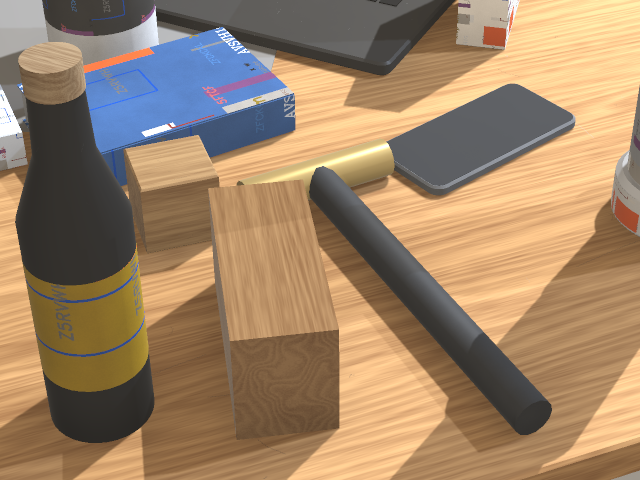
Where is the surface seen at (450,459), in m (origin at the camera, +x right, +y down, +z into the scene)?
(0.072, 0.121, 0.749)

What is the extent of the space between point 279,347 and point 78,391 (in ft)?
0.372

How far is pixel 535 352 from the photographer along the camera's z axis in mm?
817

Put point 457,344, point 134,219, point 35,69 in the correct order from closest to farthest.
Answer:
point 35,69, point 457,344, point 134,219

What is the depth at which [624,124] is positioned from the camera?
3.333ft

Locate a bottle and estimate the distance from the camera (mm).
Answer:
(80, 260), 682 mm

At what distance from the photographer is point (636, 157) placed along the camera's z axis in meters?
0.880

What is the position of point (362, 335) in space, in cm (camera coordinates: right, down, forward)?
(2.6, 5.9, 83.1)

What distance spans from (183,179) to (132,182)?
4.0 centimetres

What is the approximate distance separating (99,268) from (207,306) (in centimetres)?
17.2

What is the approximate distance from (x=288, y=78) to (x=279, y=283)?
1.162ft

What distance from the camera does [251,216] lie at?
80.4 cm

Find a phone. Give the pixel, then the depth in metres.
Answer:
[477, 138], 0.988 metres

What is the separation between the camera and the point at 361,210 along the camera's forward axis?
89.0 centimetres

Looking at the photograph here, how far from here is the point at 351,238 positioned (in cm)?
88.4

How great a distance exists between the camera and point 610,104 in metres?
1.038

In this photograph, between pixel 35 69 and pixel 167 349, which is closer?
pixel 35 69

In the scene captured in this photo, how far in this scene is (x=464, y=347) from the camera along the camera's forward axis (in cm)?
78.8

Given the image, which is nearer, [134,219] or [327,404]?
[327,404]
